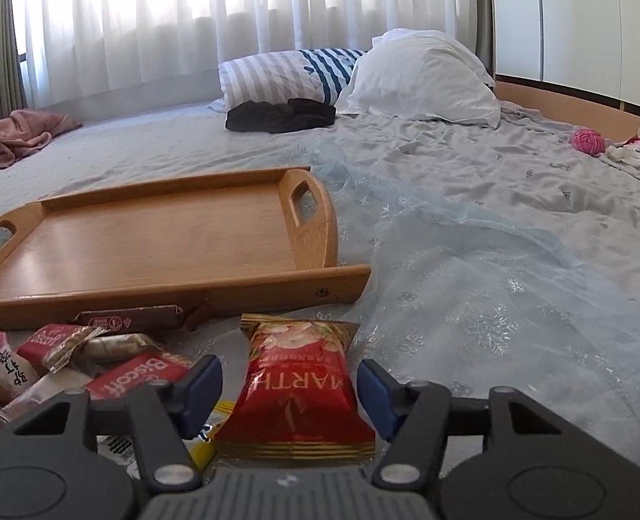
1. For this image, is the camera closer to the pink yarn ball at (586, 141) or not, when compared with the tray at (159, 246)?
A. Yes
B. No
B. No
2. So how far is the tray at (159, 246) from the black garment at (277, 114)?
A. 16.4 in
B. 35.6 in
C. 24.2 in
C. 24.2 in
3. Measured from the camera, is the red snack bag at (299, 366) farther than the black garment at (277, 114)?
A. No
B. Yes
A. No
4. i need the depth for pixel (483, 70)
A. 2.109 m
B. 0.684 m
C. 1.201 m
C. 1.201 m
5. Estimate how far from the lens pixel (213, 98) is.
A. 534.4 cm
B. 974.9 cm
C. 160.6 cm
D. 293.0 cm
C. 160.6 cm
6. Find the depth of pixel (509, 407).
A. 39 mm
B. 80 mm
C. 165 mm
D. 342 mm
B. 80 mm
